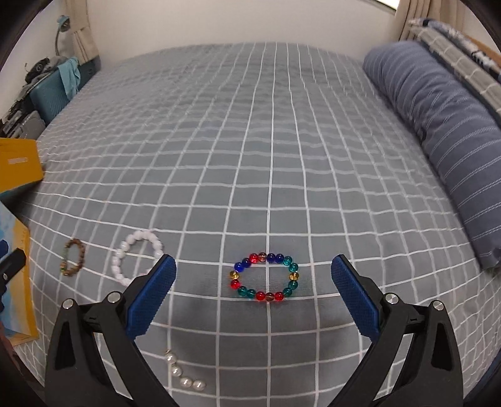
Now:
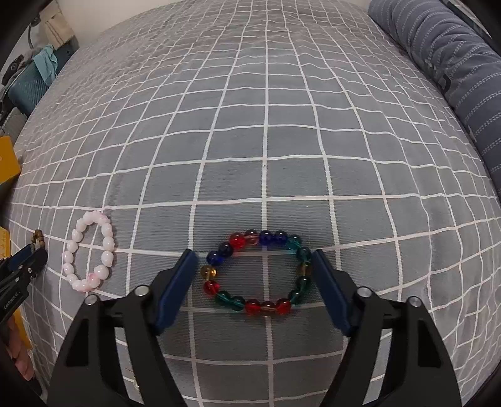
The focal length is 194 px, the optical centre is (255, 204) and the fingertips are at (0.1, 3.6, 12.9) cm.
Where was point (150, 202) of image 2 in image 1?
[191, 230]
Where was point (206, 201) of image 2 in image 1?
[231, 232]
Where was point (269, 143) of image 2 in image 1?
[272, 198]
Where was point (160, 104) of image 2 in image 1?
[192, 157]
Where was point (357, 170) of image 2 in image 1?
[329, 217]
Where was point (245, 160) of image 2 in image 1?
[257, 209]
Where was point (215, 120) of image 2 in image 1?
[235, 178]
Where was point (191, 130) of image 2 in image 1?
[219, 183]
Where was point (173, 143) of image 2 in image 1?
[206, 191]
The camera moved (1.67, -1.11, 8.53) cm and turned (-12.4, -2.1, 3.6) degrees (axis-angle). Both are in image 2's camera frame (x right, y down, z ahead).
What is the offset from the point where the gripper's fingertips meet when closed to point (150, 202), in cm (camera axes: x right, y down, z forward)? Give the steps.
Match in image 1: (191, 230)
Lens distortion: too large to triangulate
Estimated depth ≈ 13.6 cm
Right of the camera ≈ -8.3 cm
Down from the camera ≈ -0.1 cm
Offset = (right, down, depth) - fingertips = (-8.3, -0.1, 13.6) - (0.1, 3.6, 12.9) = (-8.4, -3.7, 0.7) cm
Between the fingers? no
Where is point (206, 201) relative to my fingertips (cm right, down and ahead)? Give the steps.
Match in image 1: (231, 232)
Lens distortion: small
With the camera's turn undone = (231, 232) rotated by (12.4, 2.1, -3.6) degrees = (239, 191)
Parallax in x = 239 - 206 = 33 px
Pixels from centre = 239 - 255 = -16 px
Depth = (focal length * move right - pixels from centre * move ahead) / parallax = (194 * 1.67 - (-16) * 8.53) / 33 = (323.98 - (-136.48)) / 33 = 460.46 / 33 = 14.0 cm
Right of the camera ≈ -3.7 cm
Down from the camera ≈ -0.2 cm
Offset = (right, down, depth) - fingertips = (-3.7, -0.2, 14.0) - (0.1, 3.6, 12.9) = (-3.8, -3.8, 1.1) cm
Between the fingers? no
